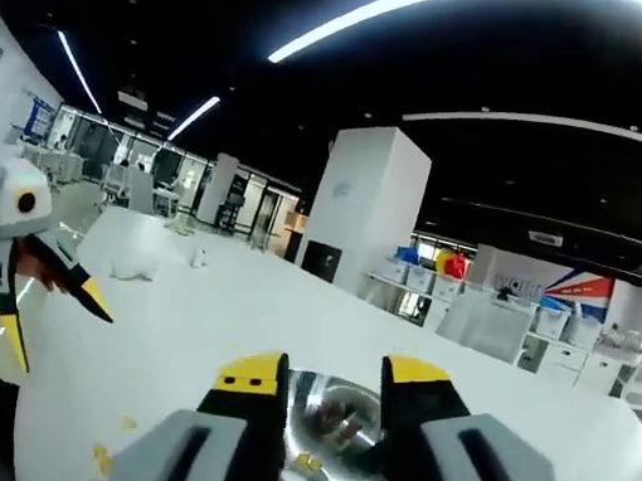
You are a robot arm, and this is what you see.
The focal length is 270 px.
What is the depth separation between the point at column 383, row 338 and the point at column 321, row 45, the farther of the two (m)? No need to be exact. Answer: around 1.4 m
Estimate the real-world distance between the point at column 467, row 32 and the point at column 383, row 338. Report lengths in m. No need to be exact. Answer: around 2.2 m
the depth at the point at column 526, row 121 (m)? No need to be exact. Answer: around 2.0 m
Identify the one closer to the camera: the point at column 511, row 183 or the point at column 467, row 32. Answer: the point at column 467, row 32
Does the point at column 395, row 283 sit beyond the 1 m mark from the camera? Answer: yes
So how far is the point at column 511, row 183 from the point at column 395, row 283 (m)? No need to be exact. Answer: around 2.6 m
